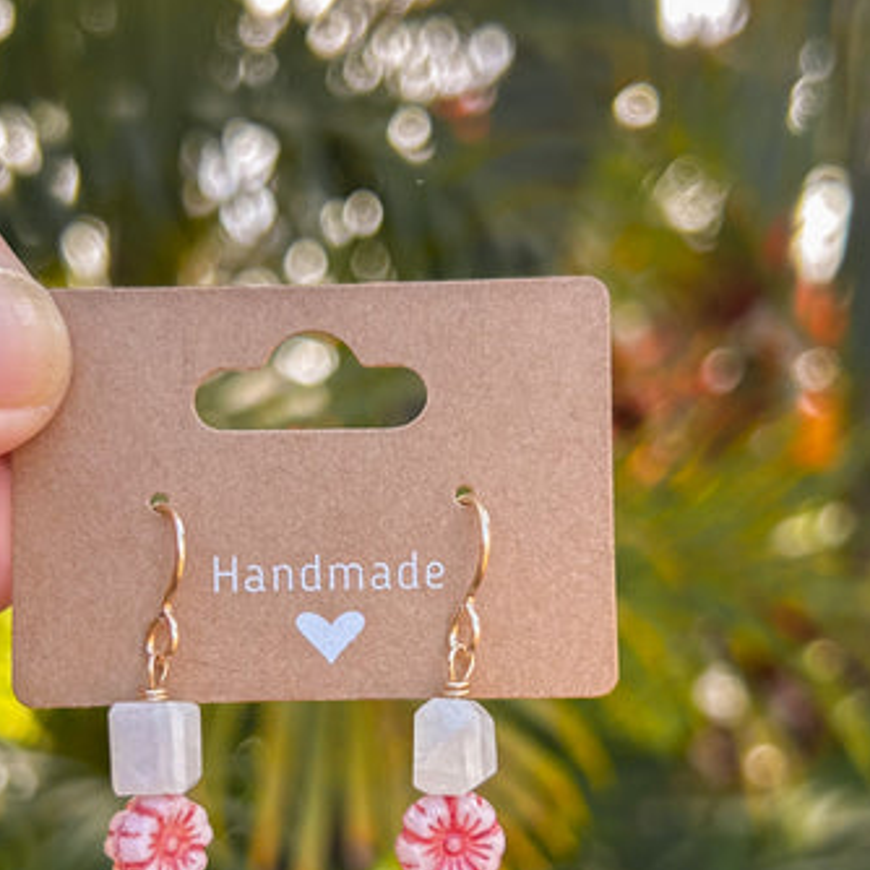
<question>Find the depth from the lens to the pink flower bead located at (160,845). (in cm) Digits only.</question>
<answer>16.2</answer>
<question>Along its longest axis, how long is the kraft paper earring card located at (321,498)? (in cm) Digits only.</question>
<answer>5.0</answer>
